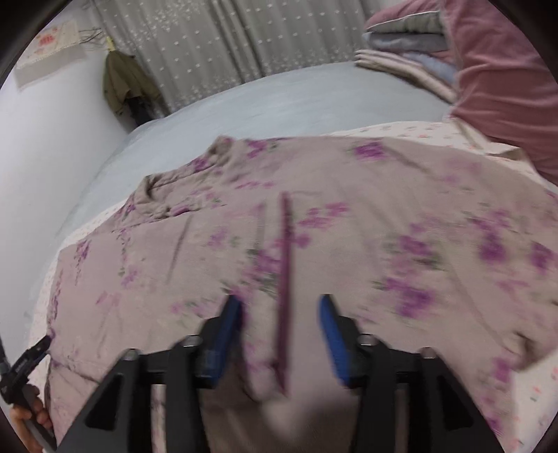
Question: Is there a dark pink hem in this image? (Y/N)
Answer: Y.

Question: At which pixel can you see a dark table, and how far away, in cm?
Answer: Not found.

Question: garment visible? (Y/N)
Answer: Y.

